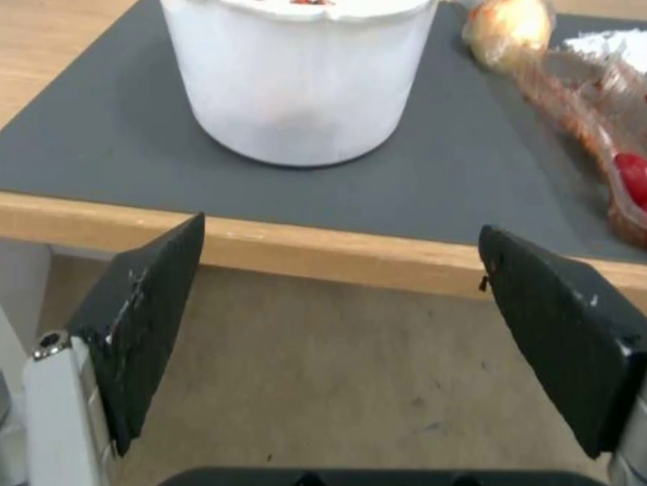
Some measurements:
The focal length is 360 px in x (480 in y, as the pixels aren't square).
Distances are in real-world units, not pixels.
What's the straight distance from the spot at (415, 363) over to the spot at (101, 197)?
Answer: 93.9 cm
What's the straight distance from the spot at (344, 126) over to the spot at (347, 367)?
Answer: 83.5 cm
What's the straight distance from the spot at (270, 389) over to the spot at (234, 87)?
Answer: 83.6 cm
